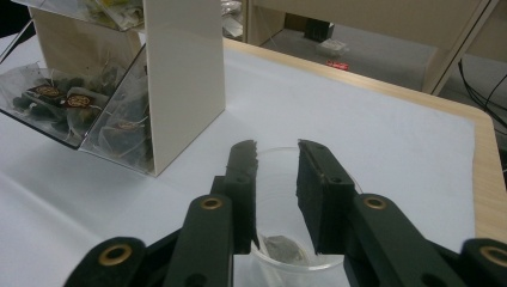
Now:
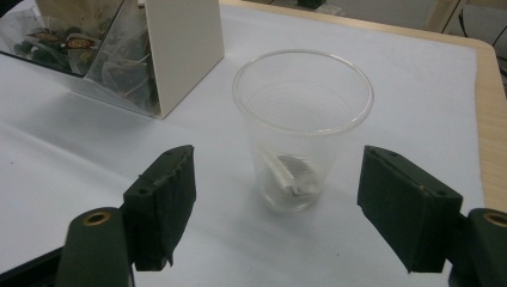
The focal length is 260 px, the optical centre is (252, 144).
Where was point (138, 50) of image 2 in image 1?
[137, 111]
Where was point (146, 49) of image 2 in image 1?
[145, 111]
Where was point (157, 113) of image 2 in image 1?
[150, 170]
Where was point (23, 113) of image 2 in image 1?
[14, 156]
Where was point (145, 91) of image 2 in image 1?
[140, 151]
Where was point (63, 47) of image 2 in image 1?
[63, 104]
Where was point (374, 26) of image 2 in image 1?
[376, 85]
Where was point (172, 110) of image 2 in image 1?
[166, 167]
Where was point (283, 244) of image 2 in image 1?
out of view
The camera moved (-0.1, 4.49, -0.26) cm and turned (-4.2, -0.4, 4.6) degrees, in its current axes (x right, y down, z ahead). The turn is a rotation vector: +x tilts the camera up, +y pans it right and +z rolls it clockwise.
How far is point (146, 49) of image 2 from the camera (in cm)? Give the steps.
Same point in image 1: (145, 111)
Lens distortion: small
With the camera's turn undone = (145, 111) rotated by (4.2, 0.4, -4.6) degrees = (143, 100)
Disparity in y = 100 - 49 = 51 px
Pixels from centre = 100 - 144 = -44 px
Depth = (focal length * move down - pixels from centre * move ahead) / disparity = (260 * 4.49 - (-44) * (-0.26)) / 51 = (1167.4 - 11.44) / 51 = 1155.96 / 51 = 22.7 cm
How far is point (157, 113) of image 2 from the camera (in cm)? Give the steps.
Same point in image 1: (150, 170)
Lens distortion: small
With the camera's turn undone = (150, 170) rotated by (4.2, 0.4, -4.6) degrees = (154, 159)
Disparity in y = 159 - 113 = 46 px
Pixels from centre = 159 - 144 = 15 px
Depth = (focal length * move down - pixels from centre * move ahead) / disparity = (260 * 4.49 - 15 * (-0.26)) / 46 = (1167.4 - (-3.9)) / 46 = 1171.3 / 46 = 25.5 cm
